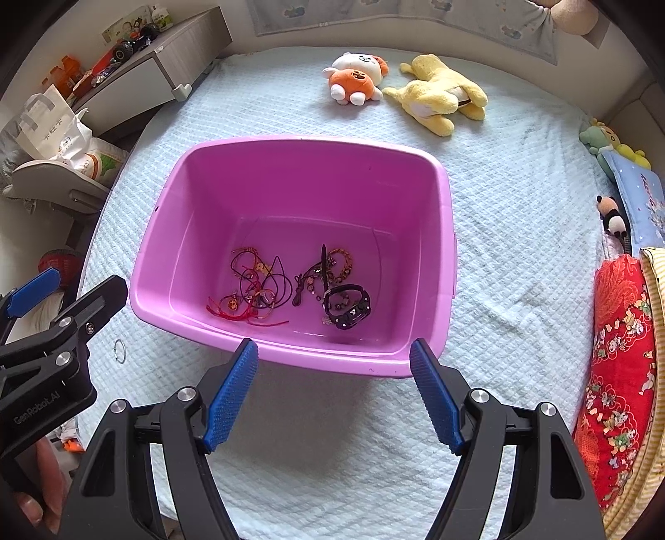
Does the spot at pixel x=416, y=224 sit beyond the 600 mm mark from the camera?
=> no
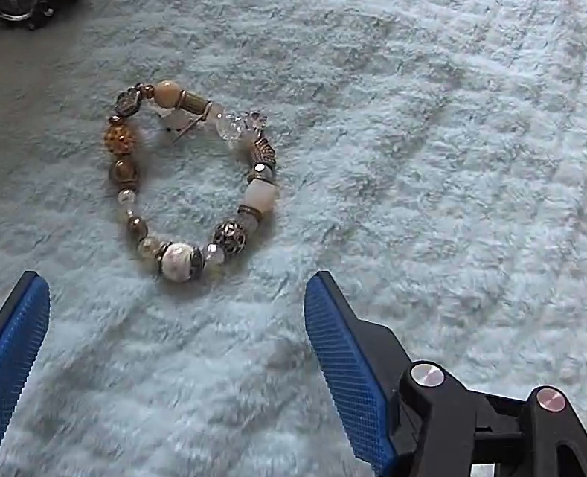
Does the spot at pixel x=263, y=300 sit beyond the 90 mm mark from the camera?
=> yes
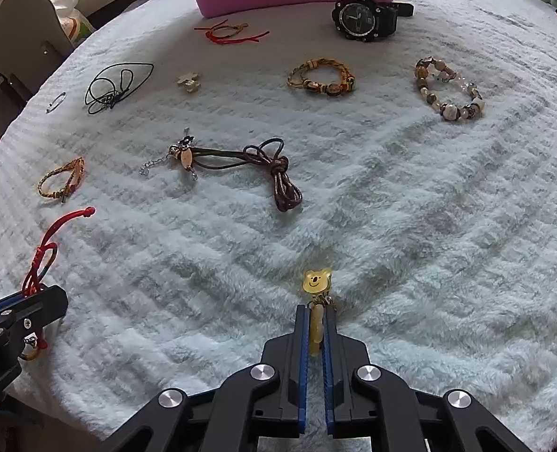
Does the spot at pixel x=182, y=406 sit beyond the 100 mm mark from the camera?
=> no
